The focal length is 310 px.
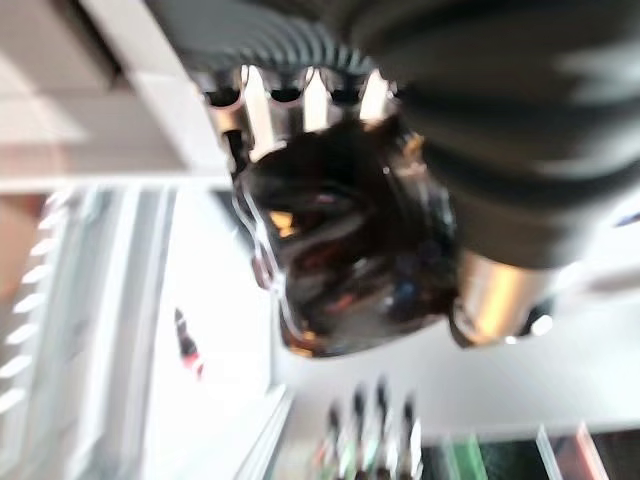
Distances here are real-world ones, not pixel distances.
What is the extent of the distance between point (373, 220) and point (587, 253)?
0.158 feet

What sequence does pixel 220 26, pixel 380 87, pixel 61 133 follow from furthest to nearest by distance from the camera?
pixel 61 133 → pixel 380 87 → pixel 220 26

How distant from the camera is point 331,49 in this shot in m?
0.07

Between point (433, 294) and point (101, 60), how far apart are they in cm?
19.2

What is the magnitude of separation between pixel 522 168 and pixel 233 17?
6.1 centimetres

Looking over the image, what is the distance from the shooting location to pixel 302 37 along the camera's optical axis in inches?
2.58

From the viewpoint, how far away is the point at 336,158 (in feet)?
0.31

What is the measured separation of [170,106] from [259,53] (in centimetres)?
14.1

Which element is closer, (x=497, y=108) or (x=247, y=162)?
(x=497, y=108)

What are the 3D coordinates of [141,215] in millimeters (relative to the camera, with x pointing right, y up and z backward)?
(-180, 41, -306)

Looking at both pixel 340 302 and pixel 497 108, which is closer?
pixel 497 108

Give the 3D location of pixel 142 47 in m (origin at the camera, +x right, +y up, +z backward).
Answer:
(-0.089, 0.101, -0.152)

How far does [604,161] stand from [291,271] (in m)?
0.07

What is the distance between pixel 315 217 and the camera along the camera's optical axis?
3.66 inches

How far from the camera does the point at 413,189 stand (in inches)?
3.57

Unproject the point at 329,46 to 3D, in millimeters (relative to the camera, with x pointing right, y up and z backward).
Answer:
(1, 46, -68)

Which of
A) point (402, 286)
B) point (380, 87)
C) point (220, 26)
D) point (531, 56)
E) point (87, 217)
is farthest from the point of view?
point (87, 217)

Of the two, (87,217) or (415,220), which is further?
(87,217)

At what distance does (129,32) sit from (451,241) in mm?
170

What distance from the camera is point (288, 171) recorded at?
97mm

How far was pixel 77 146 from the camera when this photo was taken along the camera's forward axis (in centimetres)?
21.4

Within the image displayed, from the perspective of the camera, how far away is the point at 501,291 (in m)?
0.07

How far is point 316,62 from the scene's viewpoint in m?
0.07
